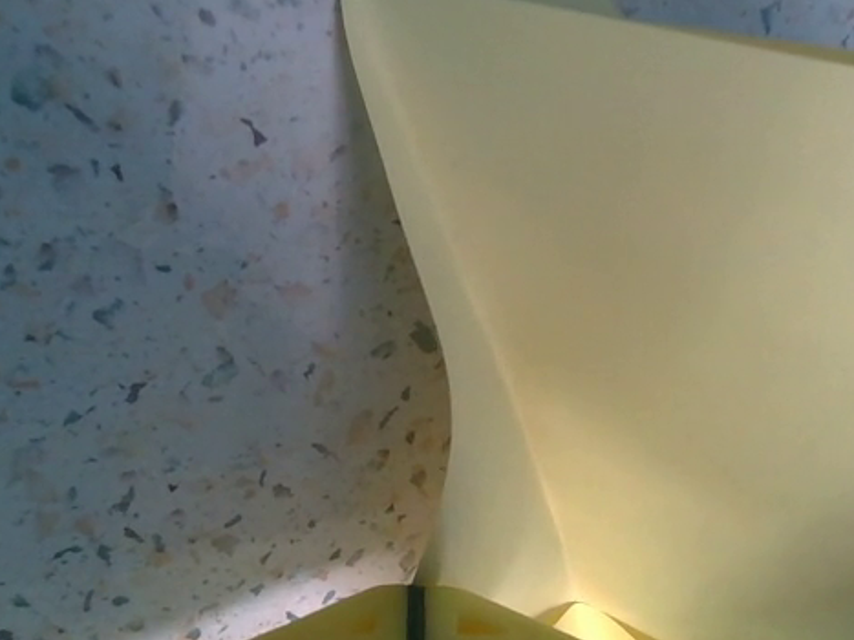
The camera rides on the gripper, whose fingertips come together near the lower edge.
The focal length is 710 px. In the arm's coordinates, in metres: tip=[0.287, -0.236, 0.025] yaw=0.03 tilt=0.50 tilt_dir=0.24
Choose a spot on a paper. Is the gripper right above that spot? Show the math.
Paper: at (703, 253)
Going straight down, the gripper lands at: (370, 559)
Error right in the image ≈ 0.032 m
Error up in the image ≈ 0.048 m
Image right, in the arm's axes = (cos(yaw), sin(yaw)) = (cos(0.03), sin(0.03)) = (1.000, 0.030)
Image up, in the arm's axes = (-sin(yaw), cos(yaw)) = (-0.030, 1.000)
Move = error right × image right + error up × image up = 0.032 × (1.000, 0.030) + 0.048 × (-0.030, 1.000) = (0.031, 0.049) m
Target = tip + move = (0.287, -0.236) + (0.031, 0.049) = (0.318, -0.187) m
Length of the move = √(0.031² + 0.049²) = 0.058 m
Lined up (within 0.02 m)? 0.058 ≥ 0.02, so no
